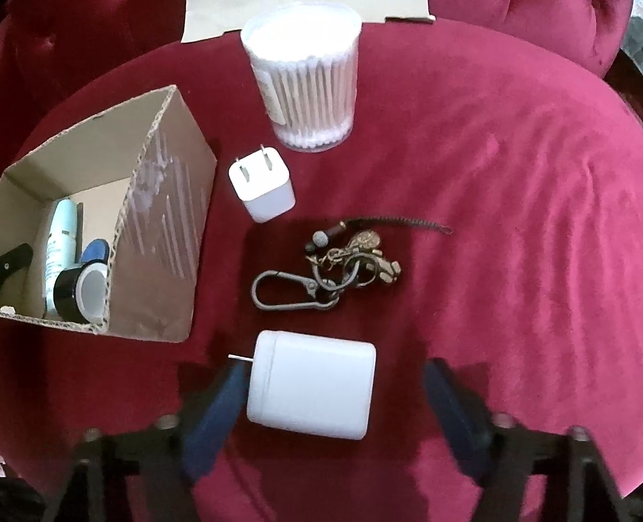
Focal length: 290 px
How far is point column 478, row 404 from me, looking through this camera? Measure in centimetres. 7.1 centimetres
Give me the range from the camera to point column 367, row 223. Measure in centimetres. 15.7 centimetres
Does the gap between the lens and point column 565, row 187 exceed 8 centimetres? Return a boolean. true
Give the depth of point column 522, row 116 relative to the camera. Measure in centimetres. 18.3 centimetres
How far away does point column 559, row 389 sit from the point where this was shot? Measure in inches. 4.6 inches
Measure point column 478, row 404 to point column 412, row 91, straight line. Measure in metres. 0.216 metres
